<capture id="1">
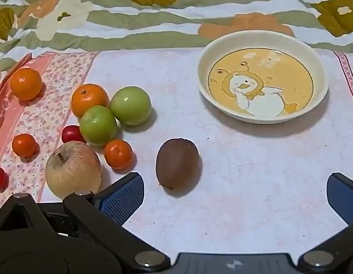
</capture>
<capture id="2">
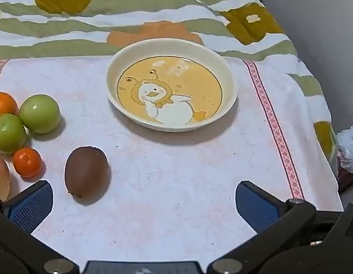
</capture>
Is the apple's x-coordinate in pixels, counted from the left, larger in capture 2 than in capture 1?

no

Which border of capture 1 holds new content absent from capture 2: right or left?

left

